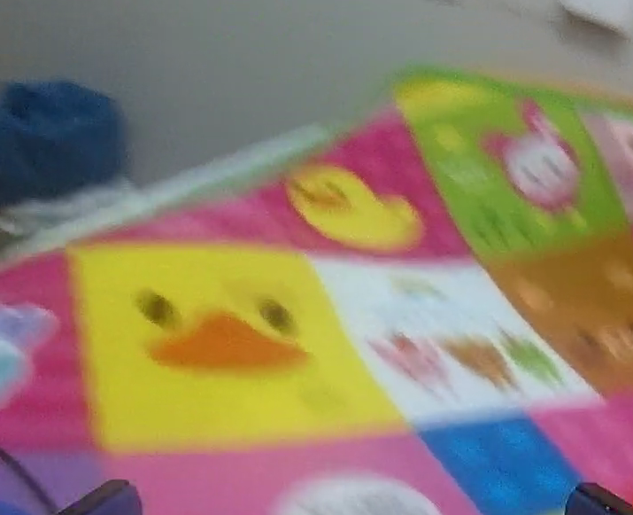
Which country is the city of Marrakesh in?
Morocco
Guess how far the point at pixel (54, 142) is from the lens. Tell me briefly.
Depth: 131.4 centimetres.
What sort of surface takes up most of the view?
A colourful cartoon-patterned mat or cloth
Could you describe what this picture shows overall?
A colourful patchwork of cartoon pictures fills most of the view, with pink, yellow, green, white, orange-brown and blue patches. Behind it is a plain greyish area with a dark blue object at the left. The image is rather blurry, and two dark tips show at the bottom edge.
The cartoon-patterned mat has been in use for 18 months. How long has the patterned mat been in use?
The patterned mat has been in use for 18 months.
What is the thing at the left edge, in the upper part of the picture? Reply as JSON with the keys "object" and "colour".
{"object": "blurry, rounded item, possibly a bag or cloth", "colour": "dark blue"}
